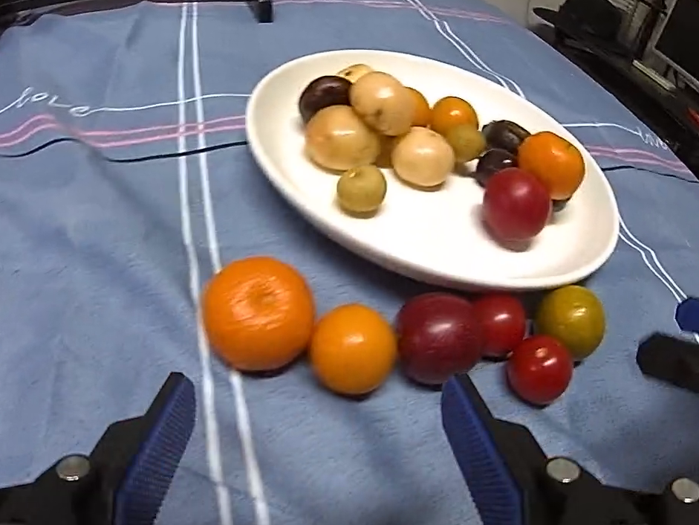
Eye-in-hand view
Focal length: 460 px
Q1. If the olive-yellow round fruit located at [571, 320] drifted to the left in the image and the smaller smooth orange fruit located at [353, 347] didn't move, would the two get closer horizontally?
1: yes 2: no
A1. 1: yes

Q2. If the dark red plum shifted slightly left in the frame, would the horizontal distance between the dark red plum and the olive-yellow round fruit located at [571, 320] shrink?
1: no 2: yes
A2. 1: no

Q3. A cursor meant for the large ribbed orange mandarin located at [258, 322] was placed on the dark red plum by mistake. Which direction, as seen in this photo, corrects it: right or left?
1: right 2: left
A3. 2: left

